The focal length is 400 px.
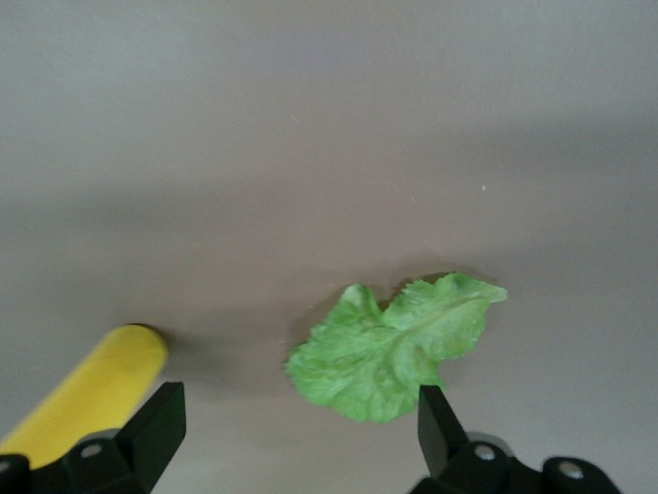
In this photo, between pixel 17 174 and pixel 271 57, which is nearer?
pixel 271 57

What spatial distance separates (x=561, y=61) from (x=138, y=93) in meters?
0.25

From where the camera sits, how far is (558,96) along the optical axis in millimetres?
237

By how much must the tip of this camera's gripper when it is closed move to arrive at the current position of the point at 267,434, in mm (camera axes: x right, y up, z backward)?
(-45, -102, -181)

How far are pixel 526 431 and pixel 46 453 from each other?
343 mm

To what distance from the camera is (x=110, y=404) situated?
240 mm

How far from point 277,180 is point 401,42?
0.364 feet

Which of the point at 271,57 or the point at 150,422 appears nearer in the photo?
the point at 150,422

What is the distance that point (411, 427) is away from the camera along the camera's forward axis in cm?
33.8

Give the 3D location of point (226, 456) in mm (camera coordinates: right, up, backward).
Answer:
(-95, -187, -357)

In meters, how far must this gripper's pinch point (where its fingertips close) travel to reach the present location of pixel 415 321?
0.14

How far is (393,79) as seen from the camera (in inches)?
9.27

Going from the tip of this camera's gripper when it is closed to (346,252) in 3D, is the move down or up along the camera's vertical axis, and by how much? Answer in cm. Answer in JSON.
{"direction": "up", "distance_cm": 5.7}

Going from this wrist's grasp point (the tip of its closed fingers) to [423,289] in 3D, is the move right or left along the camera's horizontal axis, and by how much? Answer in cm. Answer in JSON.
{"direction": "right", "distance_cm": 7.4}

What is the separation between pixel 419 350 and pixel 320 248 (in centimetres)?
10.2

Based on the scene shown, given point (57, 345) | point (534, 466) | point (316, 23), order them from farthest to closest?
point (534, 466)
point (57, 345)
point (316, 23)

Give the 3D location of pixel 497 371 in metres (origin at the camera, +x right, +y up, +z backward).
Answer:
(0.131, -0.097, -0.314)

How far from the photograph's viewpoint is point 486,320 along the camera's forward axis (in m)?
0.30

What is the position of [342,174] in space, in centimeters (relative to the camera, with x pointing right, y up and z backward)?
(0.7, 4.8, -25.7)

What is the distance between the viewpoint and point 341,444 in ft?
1.14

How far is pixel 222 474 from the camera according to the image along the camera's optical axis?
1.201 ft

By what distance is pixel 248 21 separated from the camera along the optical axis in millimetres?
225

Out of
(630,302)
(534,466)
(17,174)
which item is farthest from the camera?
(534,466)

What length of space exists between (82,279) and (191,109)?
0.501 feet

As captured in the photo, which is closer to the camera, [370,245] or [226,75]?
[226,75]

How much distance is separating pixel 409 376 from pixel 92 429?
203mm

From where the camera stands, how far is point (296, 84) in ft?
0.78
